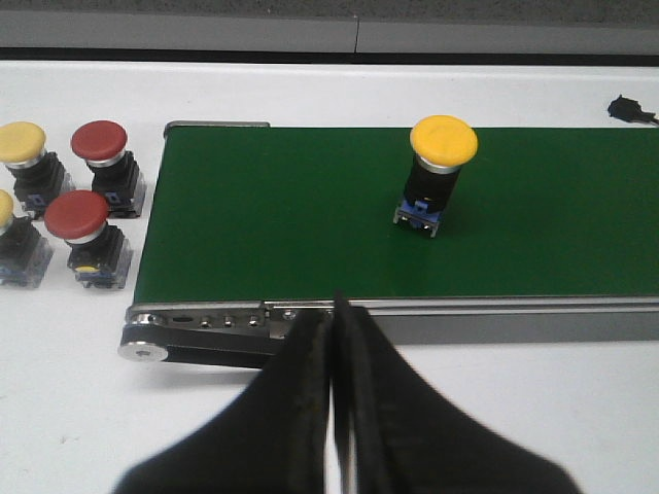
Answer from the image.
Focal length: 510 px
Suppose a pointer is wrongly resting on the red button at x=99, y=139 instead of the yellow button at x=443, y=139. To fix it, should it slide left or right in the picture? right
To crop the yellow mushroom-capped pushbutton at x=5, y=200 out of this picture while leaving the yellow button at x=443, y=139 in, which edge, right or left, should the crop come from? left
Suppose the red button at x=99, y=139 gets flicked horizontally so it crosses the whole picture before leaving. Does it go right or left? right
